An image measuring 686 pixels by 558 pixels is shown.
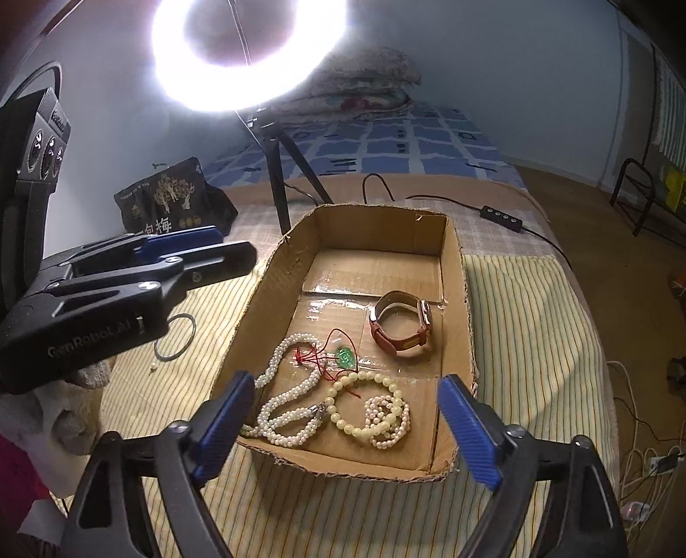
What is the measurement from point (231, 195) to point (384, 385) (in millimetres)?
524

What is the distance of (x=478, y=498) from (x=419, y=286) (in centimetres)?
22.0

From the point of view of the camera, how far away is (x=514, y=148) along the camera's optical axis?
1.256 metres

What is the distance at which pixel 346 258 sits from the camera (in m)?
0.328

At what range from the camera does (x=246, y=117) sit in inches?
12.37

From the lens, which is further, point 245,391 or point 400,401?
point 400,401

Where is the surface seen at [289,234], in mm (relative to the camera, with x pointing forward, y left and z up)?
(285, 58, 49)

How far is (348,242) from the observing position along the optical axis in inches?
13.24

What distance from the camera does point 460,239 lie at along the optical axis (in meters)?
0.342

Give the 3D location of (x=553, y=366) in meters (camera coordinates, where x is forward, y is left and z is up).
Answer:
(0.192, -0.208, -0.081)

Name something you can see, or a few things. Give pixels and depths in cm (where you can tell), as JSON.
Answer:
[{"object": "brown-strapped watch", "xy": [402, 324], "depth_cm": 25.5}, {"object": "open cardboard box", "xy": [468, 302]}, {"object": "black tripod", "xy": [276, 180], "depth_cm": 35.9}, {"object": "pale bead bracelet", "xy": [376, 415]}, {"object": "white pearl necklace", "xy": [290, 393]}, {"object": "dark ring", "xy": [174, 341]}]

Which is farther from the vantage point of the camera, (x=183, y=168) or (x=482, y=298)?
(x=183, y=168)

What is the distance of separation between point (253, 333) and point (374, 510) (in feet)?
0.584

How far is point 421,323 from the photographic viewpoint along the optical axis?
22.6 centimetres

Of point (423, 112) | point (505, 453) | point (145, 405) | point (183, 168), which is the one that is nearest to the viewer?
point (505, 453)

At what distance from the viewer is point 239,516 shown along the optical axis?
14.2cm

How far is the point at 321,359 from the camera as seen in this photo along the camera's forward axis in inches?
9.28

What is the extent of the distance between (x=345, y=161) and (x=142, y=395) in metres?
0.634
